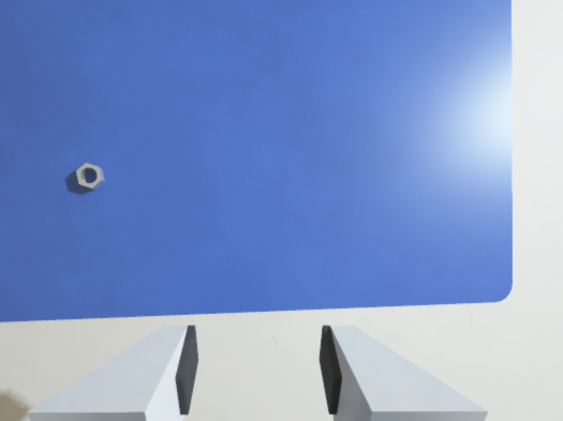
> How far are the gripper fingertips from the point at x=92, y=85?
13.6 centimeters
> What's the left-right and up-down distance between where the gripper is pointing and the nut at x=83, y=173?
7.6 centimeters left, then 3.0 centimeters up
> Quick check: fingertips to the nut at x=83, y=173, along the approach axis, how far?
7.6 centimeters
